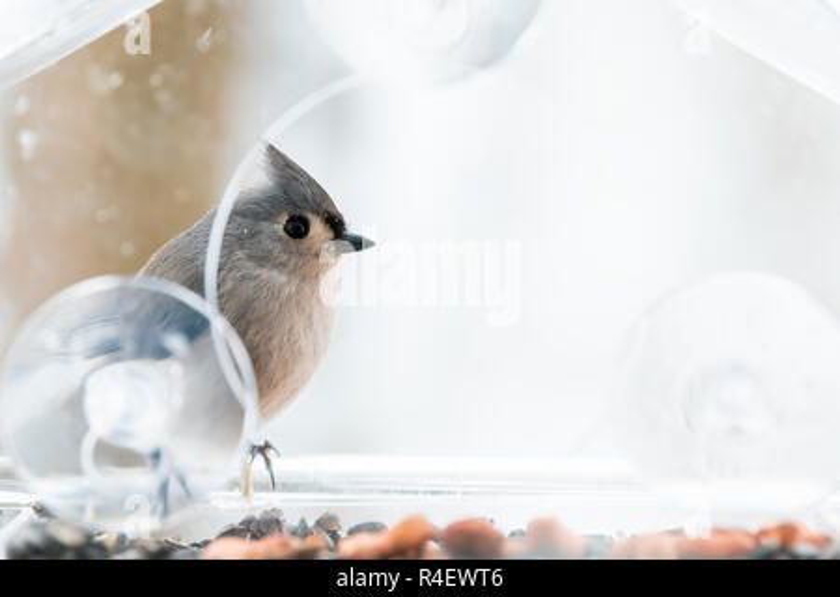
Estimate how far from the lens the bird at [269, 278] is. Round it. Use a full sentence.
The camera's distance to the bird at [269, 278] comes out to 51 centimeters.

